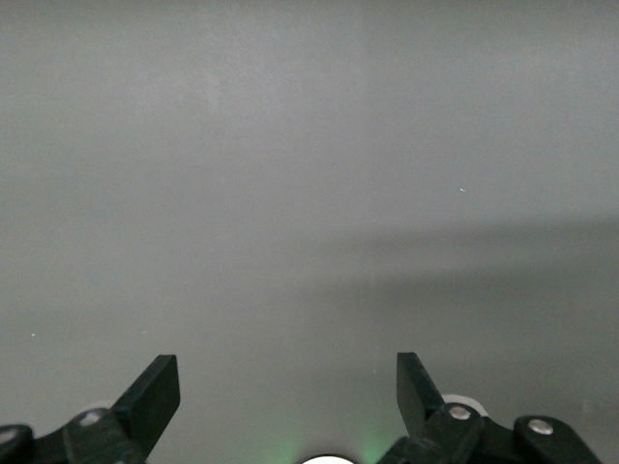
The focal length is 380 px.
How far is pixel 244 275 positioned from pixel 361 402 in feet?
0.969

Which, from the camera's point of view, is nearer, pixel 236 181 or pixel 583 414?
pixel 236 181

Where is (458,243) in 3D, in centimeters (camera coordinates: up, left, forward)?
(-1.0, -22.1, 56.5)

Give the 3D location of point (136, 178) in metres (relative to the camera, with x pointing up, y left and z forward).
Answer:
(0.085, 0.259, 0.550)

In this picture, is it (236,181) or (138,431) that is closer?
(138,431)

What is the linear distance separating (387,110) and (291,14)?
0.180m

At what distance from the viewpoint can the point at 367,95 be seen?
517 millimetres

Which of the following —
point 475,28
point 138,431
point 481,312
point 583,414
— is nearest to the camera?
point 138,431

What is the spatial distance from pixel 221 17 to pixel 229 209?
260 mm

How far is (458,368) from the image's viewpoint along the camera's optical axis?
0.614 metres

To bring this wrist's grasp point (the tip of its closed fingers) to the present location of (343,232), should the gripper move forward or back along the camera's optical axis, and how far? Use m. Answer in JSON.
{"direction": "forward", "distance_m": 0.400}

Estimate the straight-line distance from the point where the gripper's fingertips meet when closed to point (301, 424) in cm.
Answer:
54.9

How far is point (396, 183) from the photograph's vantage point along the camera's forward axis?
54.5 centimetres

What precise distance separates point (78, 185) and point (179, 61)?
237 millimetres

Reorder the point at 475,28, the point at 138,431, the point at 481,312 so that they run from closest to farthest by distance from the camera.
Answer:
the point at 138,431 → the point at 475,28 → the point at 481,312

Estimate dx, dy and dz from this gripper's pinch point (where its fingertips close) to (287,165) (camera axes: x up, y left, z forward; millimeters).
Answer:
(164, 25, 378)

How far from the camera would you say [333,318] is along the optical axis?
0.597 metres

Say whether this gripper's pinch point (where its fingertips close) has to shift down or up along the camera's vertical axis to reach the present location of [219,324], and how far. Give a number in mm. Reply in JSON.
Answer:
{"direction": "down", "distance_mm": 80}

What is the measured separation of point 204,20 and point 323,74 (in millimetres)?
174

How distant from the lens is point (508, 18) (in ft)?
1.612

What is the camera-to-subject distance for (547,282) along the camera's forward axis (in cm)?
57.7

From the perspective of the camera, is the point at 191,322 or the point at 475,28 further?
the point at 191,322

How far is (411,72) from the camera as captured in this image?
20.05 inches

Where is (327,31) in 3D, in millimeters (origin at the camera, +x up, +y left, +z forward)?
(275, -20, 499)

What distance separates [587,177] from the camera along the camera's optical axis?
53.9cm

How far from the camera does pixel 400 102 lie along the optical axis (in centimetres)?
51.9

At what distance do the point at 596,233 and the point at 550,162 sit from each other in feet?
0.438
